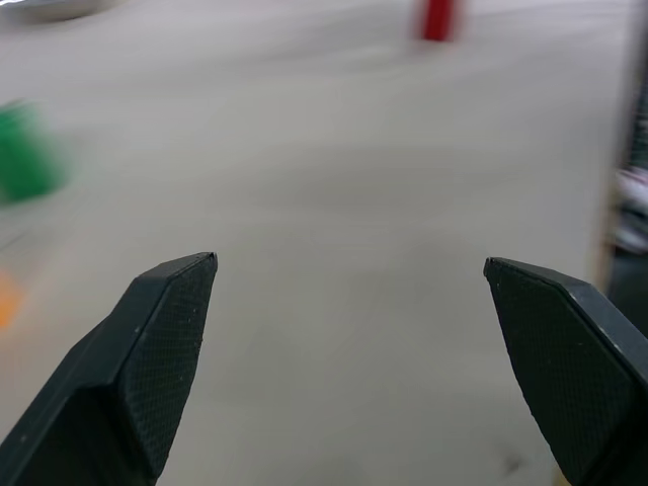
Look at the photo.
> How far away does the spot at pixel (621, 271) sit from the point where this was shot? I need it in inches.
6.6 inches
> How far does the spot at pixel (150, 299) lie from the point of view of this shot? I need it in inches.
2.7 inches
> Estimate depth: the spot at pixel (19, 150). I need it in inches.
9.2 inches
> Find the distance between the spot at pixel (88, 342) and the camera. I need it in inches.
2.4 inches
> What distance separates the spot at pixel (51, 162) from the camera? I need it in inches.
10.0 inches
